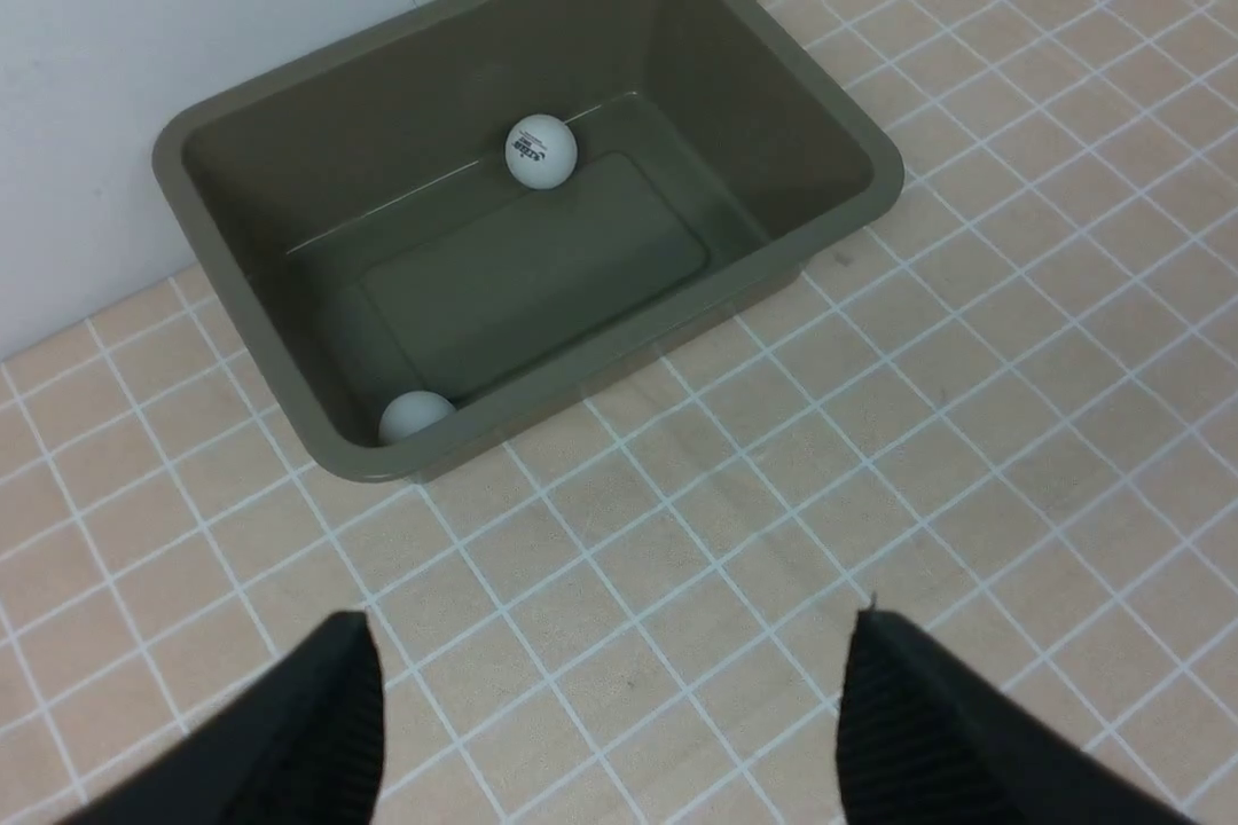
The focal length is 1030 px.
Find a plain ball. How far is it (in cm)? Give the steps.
Location: (541, 150)
Opposite edges: (541, 115), (541, 189)
Span in pixels = 189 - 115 = 74 px
Actual span ≈ 4.0 cm
Distance from the camera = focal length * actual span / span in pixels = 1030 * 4.0 / 74 = 55.7 cm
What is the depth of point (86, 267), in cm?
53.1
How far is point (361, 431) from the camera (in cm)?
50.9
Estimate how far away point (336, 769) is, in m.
0.10
